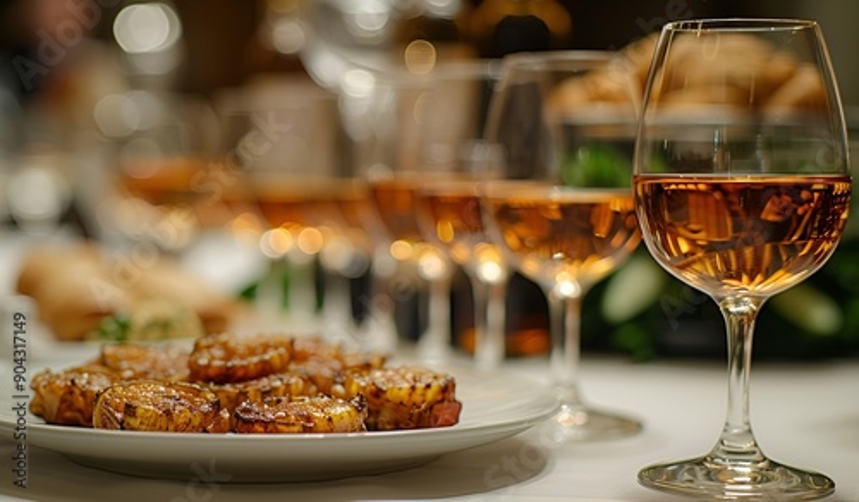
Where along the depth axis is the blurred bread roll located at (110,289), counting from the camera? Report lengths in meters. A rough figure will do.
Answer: Somewhere near 1.29 meters.
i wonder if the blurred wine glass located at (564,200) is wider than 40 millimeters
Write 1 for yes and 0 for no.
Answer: 1
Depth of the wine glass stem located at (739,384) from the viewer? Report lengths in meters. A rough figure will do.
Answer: I'd estimate 0.79 meters.
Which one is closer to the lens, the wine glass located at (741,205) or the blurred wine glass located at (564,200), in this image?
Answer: The wine glass is nearer the lens.
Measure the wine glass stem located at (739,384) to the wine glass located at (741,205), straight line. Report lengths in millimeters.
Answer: About 70 millimeters apart.
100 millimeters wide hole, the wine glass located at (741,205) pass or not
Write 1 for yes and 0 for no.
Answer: 1
